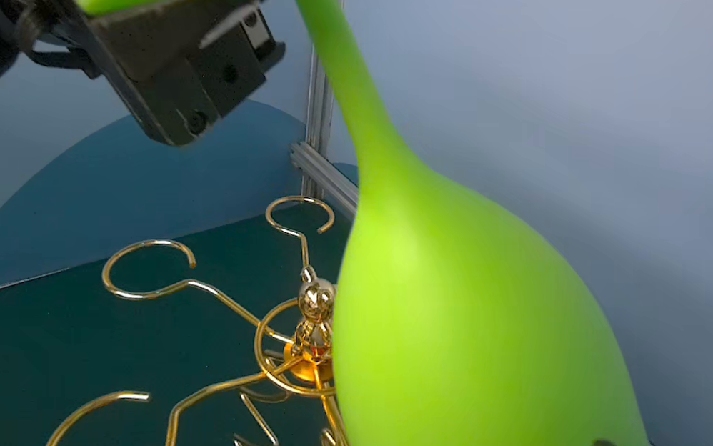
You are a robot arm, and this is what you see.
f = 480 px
Input: i need the depth for the spot at (703, 170)
[cm]
Output: 43.2 centimetres
Input: How long would a straight line from the spot at (703, 170) to the spot at (589, 24) be in cm?
Output: 17.2 centimetres
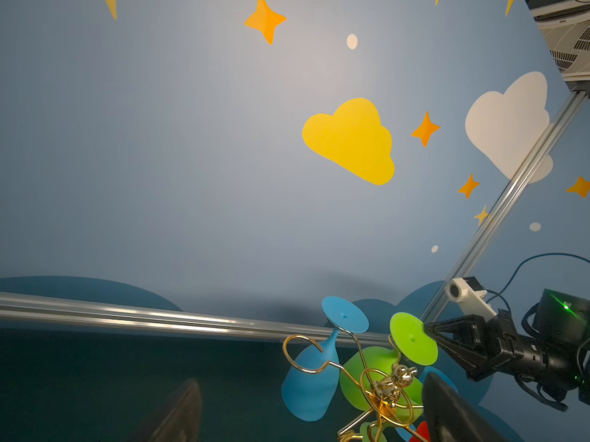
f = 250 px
Input: i need the depth for the spot at (559, 333)
[cm]
Output: 30.2 centimetres
Input: How long would a straight line from the spot at (486, 362) to the spot at (297, 54) be in cm?
Output: 52.4 centimetres
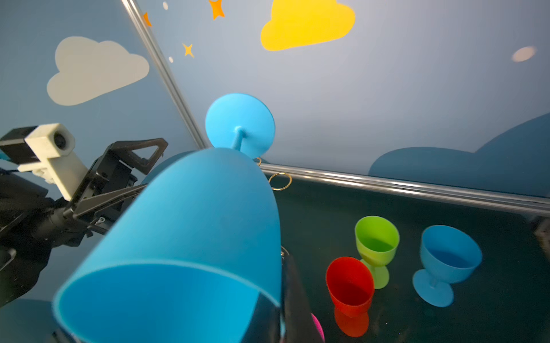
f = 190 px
Input: i need the depth for the spot at (63, 132)
[cm]
Output: 22.5 centimetres
Input: How long would a straight line from the spot at (197, 33) to the spot at (63, 132) be in cm?
Output: 55.4 centimetres
